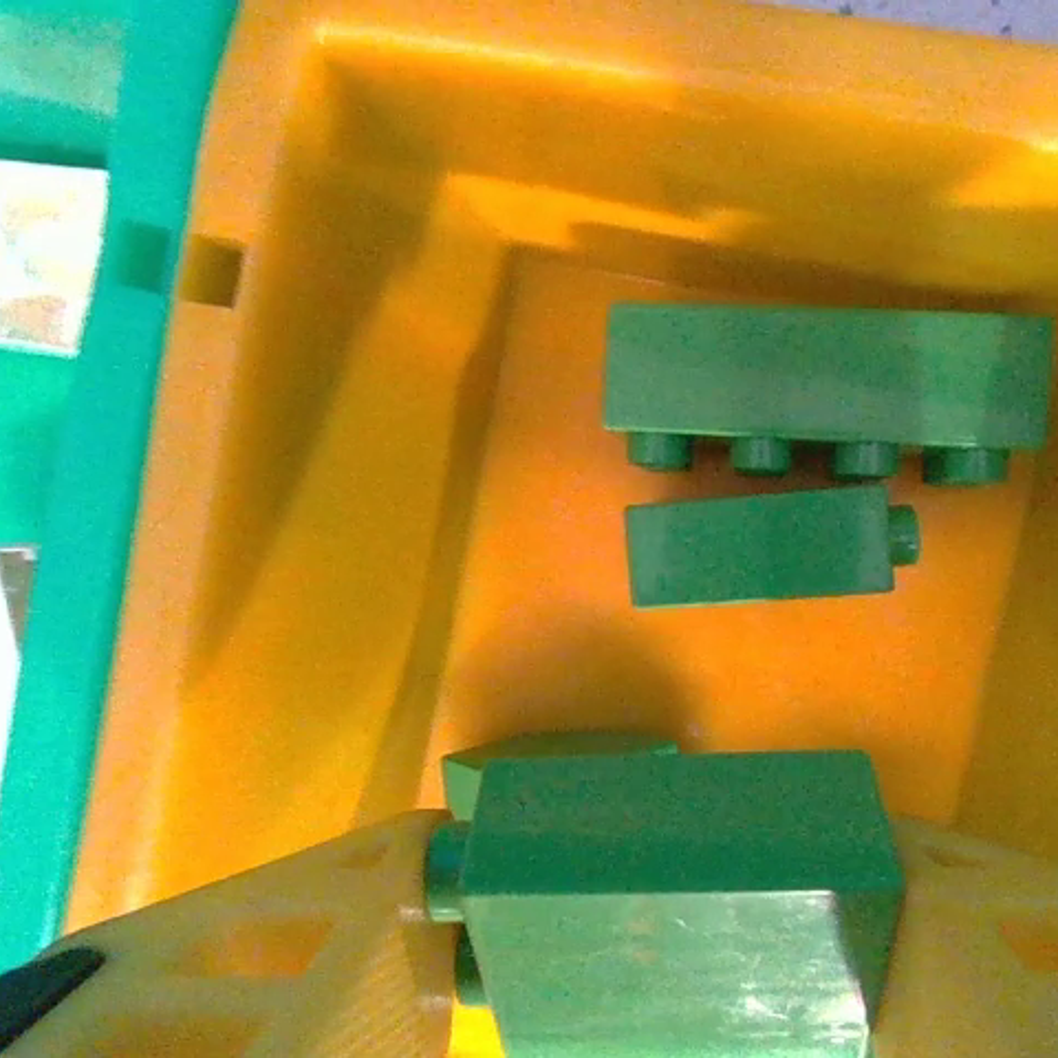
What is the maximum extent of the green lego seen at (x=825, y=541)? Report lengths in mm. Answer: Best guess, 43 millimetres.
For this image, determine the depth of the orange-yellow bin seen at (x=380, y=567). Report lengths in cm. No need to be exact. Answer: The camera is 13 centimetres from the orange-yellow bin seen at (x=380, y=567).
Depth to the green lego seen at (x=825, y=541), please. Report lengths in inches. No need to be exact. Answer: The camera is 5 inches from the green lego seen at (x=825, y=541).
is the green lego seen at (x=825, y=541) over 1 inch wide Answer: nope
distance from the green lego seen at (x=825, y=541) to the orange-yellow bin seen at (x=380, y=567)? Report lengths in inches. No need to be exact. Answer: roughly 3 inches
